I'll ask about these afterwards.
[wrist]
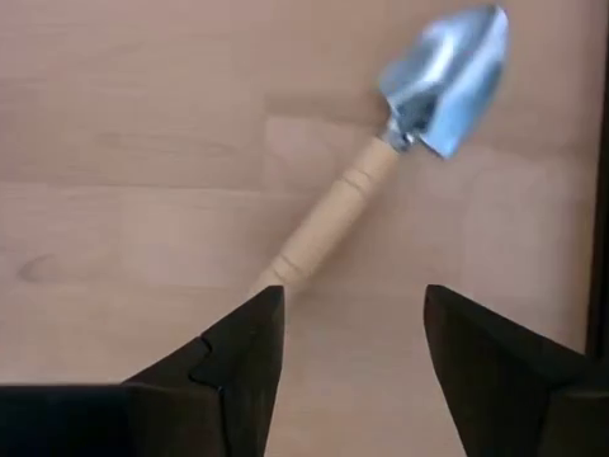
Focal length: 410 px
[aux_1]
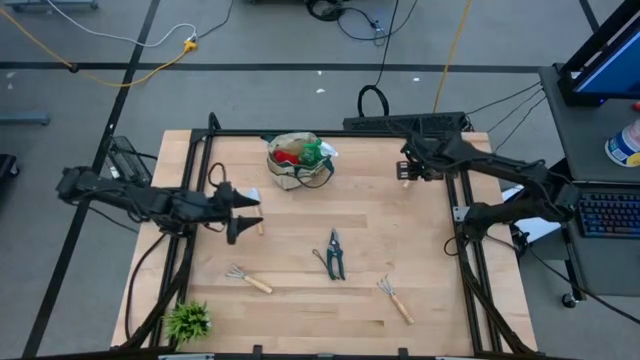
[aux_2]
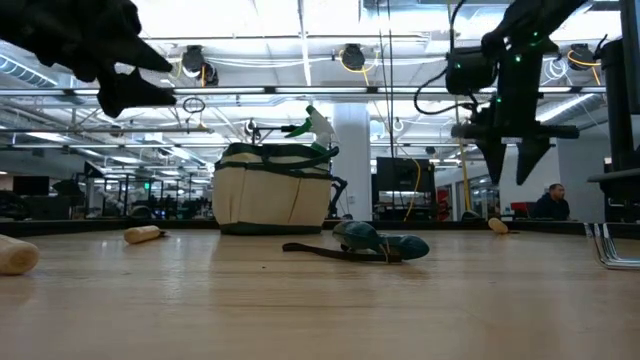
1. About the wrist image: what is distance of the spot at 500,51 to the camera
0.187 meters
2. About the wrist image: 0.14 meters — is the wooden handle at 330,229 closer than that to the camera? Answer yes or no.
no
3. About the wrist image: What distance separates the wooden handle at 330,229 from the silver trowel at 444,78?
0.086 meters
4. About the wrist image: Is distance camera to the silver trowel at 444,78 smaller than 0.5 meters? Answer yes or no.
yes
